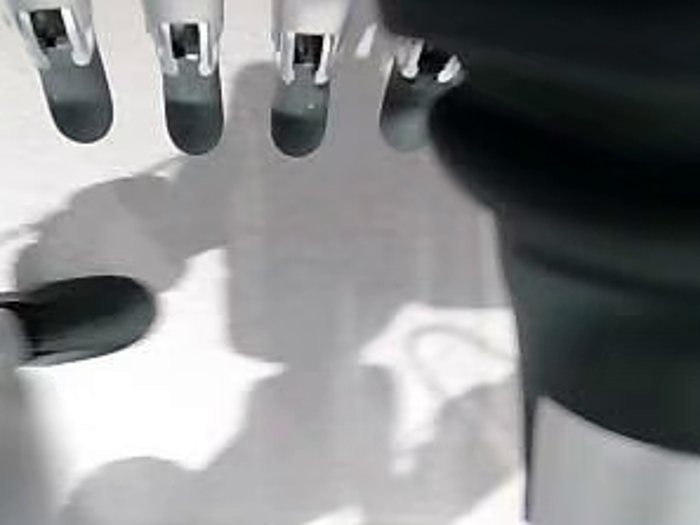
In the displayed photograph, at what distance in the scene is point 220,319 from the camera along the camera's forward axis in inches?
26.06

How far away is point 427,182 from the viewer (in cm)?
74.1

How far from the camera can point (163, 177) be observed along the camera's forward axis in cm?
65.2

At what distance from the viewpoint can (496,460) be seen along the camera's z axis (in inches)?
29.45

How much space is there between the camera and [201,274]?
65.8cm

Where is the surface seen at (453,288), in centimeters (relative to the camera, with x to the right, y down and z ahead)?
(9.9, 2.8, 74.4)

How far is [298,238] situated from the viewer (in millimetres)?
693

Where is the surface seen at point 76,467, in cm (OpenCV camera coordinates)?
(-24.7, 18.5, 61.1)

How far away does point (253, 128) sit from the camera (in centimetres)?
68.7

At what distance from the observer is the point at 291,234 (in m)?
0.691

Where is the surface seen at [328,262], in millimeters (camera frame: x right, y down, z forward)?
(-22, 1, 701)

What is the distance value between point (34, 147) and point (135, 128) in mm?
91

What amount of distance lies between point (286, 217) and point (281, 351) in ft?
0.419

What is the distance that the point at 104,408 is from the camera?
2.040ft
